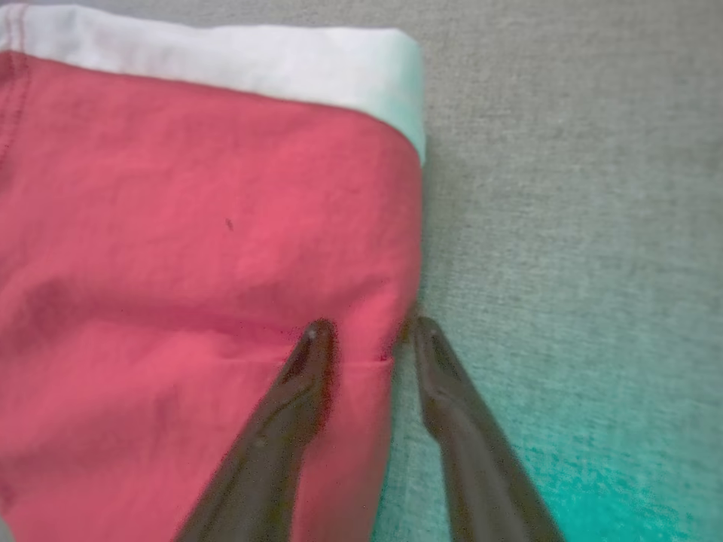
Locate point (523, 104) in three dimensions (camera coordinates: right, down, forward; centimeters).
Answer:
(4.9, -5.0, 11.4)

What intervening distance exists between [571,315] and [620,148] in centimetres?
4.8

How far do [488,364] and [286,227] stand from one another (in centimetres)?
6.3

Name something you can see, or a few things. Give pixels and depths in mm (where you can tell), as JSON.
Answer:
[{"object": "sofa cushion", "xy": [636, 187], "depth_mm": 95}, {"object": "garment", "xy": [148, 226], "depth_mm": 107}, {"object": "white band", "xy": [199, 52]}]

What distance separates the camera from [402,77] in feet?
0.328

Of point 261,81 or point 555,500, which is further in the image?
point 261,81

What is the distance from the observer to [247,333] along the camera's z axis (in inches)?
3.98

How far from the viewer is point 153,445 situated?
0.328 ft

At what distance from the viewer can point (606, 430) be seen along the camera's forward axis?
0.264 ft

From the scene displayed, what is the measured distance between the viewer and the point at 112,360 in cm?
10.3

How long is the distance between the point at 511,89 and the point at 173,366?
0.420 ft

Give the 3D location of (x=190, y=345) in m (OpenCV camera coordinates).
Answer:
(-0.047, 0.021, 0.101)

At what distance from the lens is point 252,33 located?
4.43 inches

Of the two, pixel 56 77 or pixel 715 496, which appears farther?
pixel 56 77

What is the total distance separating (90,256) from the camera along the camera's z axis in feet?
0.355

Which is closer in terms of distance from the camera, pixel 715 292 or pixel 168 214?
pixel 715 292

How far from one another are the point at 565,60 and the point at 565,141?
2.9cm

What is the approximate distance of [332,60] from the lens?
10.4 centimetres
